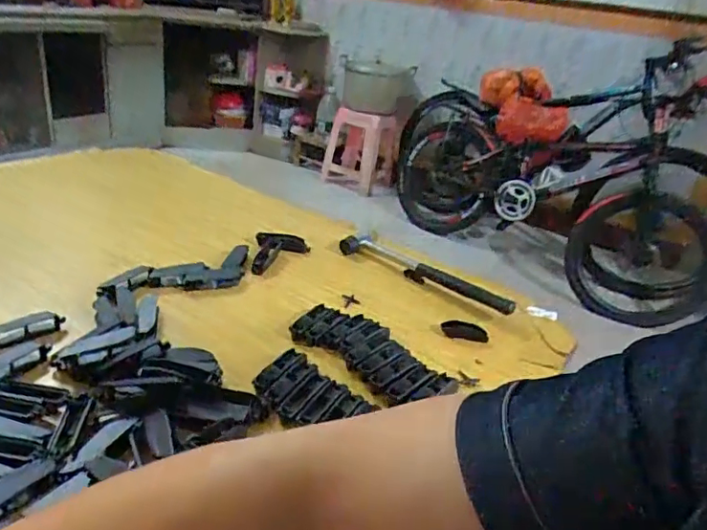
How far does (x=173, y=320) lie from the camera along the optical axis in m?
0.548

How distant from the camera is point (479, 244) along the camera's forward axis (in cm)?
291.5

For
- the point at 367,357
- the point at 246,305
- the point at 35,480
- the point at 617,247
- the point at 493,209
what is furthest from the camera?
the point at 493,209

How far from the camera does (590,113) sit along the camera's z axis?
2615 millimetres

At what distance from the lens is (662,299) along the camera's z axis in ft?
8.184

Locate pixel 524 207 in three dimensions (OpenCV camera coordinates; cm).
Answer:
(82.3, -28.0, 268.3)

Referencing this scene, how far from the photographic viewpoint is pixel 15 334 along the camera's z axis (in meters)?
0.484

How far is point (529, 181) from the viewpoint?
2594mm

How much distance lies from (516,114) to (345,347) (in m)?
2.478

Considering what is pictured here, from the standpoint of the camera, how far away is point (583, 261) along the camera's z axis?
2.394 meters

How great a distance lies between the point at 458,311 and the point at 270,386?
0.274 m

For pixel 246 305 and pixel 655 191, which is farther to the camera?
pixel 655 191

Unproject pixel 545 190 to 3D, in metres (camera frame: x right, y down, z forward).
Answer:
(0.896, -0.347, 2.608)

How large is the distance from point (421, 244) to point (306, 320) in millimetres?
2395

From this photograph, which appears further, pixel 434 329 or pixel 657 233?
pixel 657 233

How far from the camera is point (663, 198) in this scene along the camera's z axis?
248.5 cm

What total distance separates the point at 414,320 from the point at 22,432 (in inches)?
15.76

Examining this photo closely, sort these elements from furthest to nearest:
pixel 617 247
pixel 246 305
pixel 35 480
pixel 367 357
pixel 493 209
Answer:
pixel 493 209 > pixel 617 247 > pixel 246 305 > pixel 367 357 > pixel 35 480

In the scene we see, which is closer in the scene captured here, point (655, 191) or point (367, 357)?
point (367, 357)

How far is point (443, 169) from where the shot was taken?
2.812m

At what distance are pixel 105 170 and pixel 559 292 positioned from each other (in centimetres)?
197.3

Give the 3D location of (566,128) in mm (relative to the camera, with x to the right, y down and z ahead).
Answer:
(992, -637, 2608)

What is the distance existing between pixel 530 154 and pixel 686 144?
2.144ft
